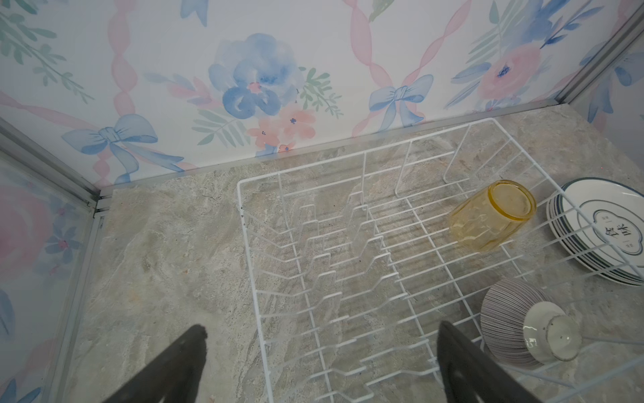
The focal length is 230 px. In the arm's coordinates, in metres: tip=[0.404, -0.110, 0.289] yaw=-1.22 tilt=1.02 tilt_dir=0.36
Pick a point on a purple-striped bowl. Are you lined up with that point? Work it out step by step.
Purple-striped bowl: at (516, 324)
Going straight down, the gripper lands at: (317, 352)
Offset right in the picture: about 0.252 m
Offset up in the picture: about 0.025 m
Picture right, in the arm's axes = (cos(yaw), sin(yaw)) = (cos(-1.22), sin(-1.22)) = (0.344, -0.939)
Picture up, in the arm's axes = (-sin(yaw), cos(yaw)) = (0.939, 0.344)
Move = offset right * picture right + offset up * picture up = 0.252 * (0.344, -0.939) + 0.025 * (0.939, 0.344) = (0.110, -0.228) m
New position = tip + move = (0.404, -0.110) + (0.110, -0.228) = (0.514, -0.338) m
Length of the move = sqrt(0.110^2 + (-0.228)^2) = 0.253 m
Lined up (within 0.02 m)? 0.253 >= 0.02, so no
